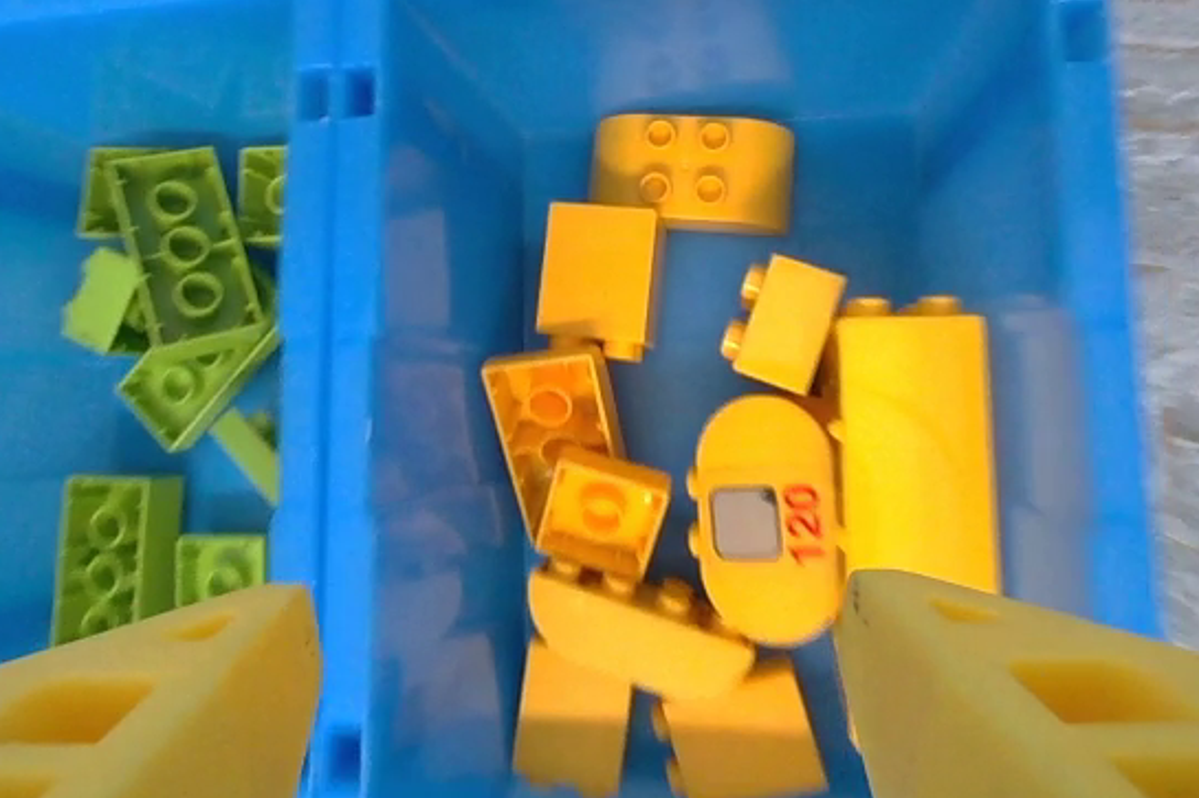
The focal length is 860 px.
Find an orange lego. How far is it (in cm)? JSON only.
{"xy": [713, 174], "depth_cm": 25.6}
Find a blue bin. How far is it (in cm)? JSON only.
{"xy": [914, 14], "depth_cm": 20.0}
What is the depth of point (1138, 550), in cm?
14.4
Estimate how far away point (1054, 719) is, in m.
0.061
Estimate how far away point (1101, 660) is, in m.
0.070
